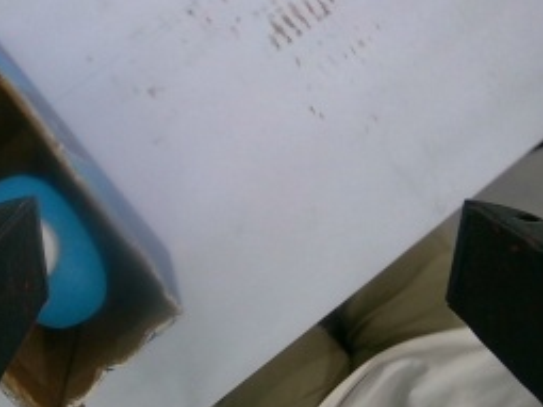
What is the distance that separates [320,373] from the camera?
0.57 metres

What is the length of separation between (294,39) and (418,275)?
0.35 m

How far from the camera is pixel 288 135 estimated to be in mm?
418

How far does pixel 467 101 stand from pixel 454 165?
62mm

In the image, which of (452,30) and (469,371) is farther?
(469,371)

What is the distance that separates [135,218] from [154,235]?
0.02 m

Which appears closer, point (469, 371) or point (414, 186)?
point (414, 186)

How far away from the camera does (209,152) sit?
39.8 centimetres

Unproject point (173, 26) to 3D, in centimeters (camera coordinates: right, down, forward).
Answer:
(-8.3, -15.0, 37.8)

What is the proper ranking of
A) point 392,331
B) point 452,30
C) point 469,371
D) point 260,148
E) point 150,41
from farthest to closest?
1. point 392,331
2. point 469,371
3. point 452,30
4. point 260,148
5. point 150,41

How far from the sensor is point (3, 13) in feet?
1.11

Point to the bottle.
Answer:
[79,267]

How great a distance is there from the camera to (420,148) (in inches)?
18.10

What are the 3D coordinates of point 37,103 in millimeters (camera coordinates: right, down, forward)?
(-184, -79, 338)

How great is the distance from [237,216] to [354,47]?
0.19m

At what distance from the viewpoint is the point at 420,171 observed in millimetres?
462

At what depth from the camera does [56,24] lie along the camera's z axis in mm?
350

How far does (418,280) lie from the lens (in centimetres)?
61.1
